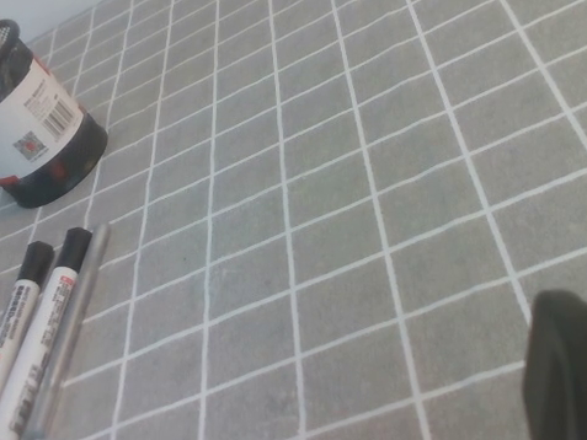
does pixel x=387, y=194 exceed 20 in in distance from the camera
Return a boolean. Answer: false
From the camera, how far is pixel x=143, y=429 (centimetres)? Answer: 33.9 cm
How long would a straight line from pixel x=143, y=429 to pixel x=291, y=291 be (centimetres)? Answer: 9.1 cm
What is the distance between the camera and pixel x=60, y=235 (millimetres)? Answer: 485 mm
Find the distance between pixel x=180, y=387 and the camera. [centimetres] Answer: 34.4 cm
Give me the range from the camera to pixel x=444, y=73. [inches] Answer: 15.7 in
